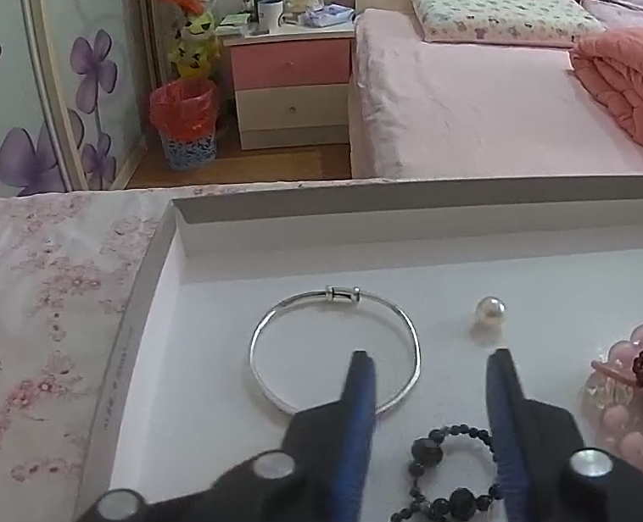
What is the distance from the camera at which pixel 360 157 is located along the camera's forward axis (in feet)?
4.337

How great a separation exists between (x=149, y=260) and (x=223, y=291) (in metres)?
0.040

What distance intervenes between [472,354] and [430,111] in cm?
103.6

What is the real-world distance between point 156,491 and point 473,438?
0.374 feet

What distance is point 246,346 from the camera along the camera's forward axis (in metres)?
0.216

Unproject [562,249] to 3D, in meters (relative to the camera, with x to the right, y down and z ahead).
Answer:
(0.123, -0.005, 0.247)

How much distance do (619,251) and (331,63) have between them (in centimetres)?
166.8

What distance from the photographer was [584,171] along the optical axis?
916 millimetres

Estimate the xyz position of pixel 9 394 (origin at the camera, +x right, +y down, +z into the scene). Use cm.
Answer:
(-14.5, 6.0, 20.2)

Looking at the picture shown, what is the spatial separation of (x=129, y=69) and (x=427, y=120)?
4.317 feet

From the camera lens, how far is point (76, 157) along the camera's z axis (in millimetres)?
1453

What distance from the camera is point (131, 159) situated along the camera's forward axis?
1.915 metres

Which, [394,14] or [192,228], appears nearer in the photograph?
[192,228]

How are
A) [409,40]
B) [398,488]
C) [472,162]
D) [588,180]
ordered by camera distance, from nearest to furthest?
1. [398,488]
2. [588,180]
3. [472,162]
4. [409,40]

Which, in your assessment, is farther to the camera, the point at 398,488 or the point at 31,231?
the point at 31,231

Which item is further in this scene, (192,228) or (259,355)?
(192,228)

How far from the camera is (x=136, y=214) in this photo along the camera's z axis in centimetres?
30.9

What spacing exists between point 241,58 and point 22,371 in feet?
5.691

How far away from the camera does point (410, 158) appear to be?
3.236ft

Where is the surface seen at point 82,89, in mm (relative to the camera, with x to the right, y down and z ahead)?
(-792, -527, 1491)

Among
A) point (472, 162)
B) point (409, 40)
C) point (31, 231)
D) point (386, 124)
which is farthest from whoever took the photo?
point (409, 40)

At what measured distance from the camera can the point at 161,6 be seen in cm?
178.4

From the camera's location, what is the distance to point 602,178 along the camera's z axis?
246mm
